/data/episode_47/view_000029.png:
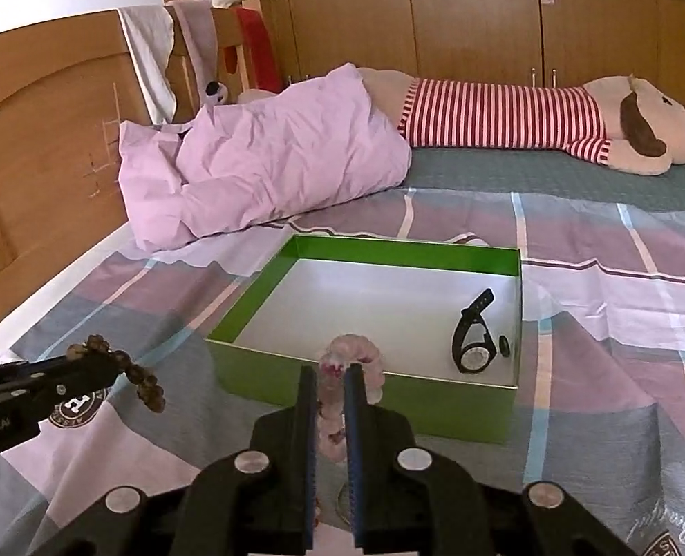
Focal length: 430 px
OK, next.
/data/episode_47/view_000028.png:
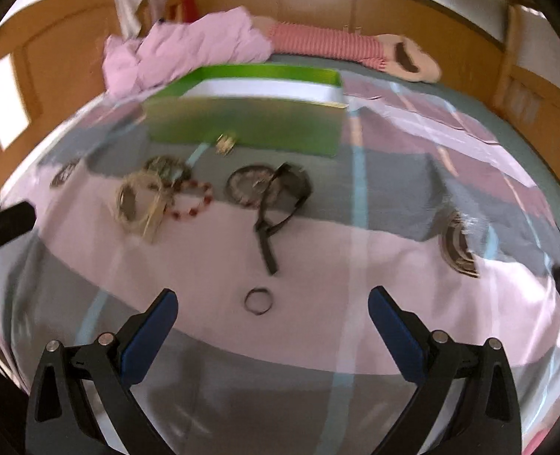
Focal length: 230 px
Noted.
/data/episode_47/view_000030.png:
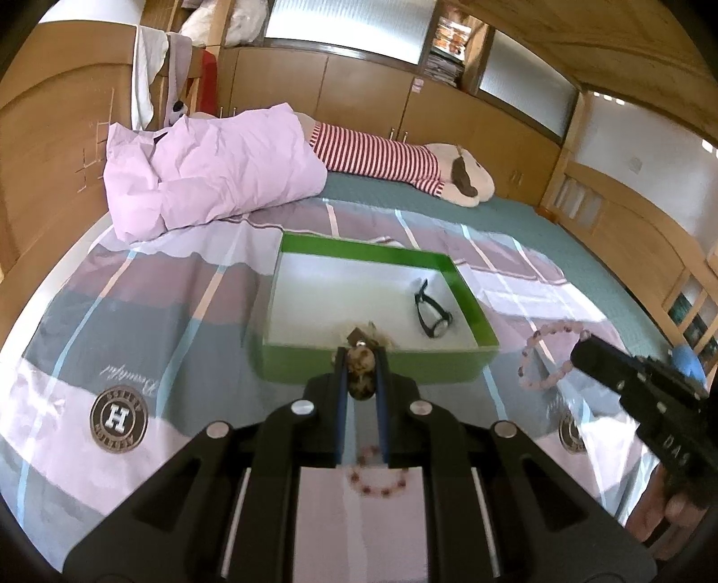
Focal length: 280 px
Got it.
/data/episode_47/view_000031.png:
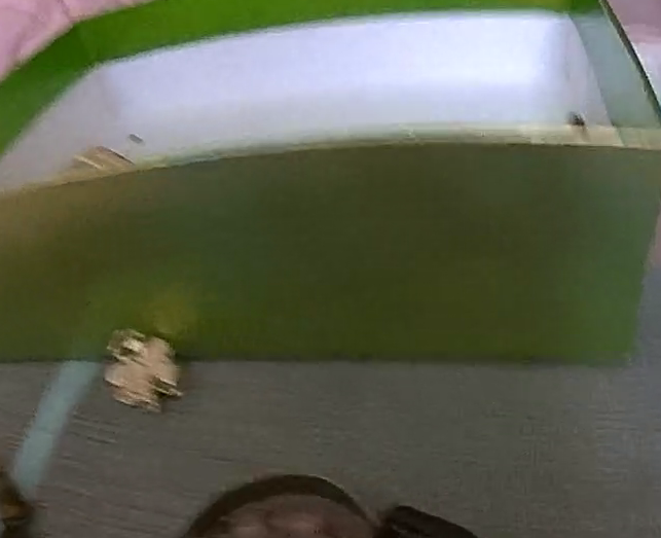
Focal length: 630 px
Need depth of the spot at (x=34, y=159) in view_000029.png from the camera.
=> around 548 millimeters
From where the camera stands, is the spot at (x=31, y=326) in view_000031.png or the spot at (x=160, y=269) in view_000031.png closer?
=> the spot at (x=160, y=269) in view_000031.png
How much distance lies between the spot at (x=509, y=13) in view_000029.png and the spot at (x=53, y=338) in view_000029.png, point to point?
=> around 1315 millimeters
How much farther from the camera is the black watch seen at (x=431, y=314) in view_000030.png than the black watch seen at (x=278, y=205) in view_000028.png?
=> 205 millimeters
